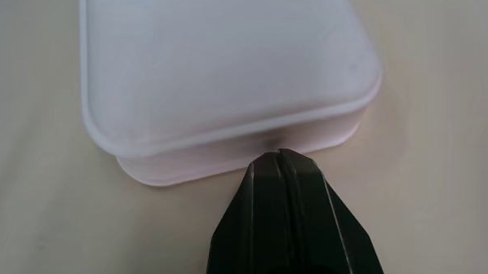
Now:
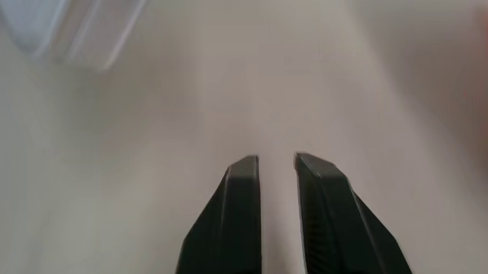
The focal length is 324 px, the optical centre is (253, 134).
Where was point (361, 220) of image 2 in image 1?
on the gripper
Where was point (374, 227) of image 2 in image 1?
on the gripper
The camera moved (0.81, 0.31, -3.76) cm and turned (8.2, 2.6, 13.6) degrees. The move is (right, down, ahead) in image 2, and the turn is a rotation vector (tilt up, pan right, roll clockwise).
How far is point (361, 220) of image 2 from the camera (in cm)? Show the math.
In image 1: it moves with the camera, so can't triangulate
Depth by eye ~ 6.5 cm
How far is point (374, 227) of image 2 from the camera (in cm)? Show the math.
In image 1: it moves with the camera, so can't triangulate
Depth by eye ~ 6.5 cm
